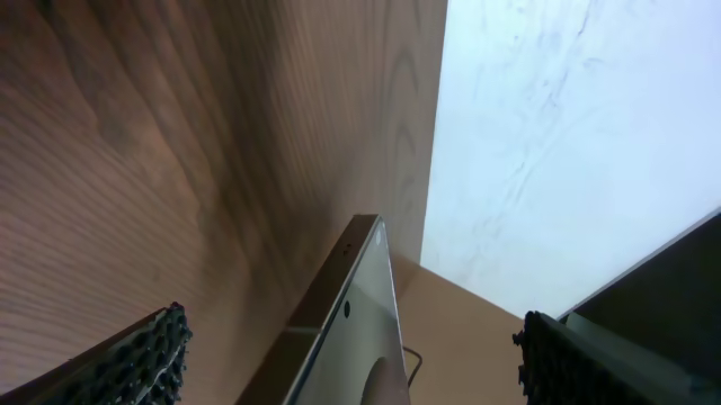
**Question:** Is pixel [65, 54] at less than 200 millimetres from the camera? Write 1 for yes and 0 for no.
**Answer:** 1

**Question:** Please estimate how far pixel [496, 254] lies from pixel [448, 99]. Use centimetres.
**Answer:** Approximately 41.1 centimetres

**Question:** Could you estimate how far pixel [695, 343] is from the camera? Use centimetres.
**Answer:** Approximately 77.9 centimetres

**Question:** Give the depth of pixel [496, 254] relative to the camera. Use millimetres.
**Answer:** Approximately 790 millimetres

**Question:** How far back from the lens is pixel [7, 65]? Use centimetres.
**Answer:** Approximately 11.9 centimetres

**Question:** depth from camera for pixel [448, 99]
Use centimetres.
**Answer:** Approximately 51.7 centimetres

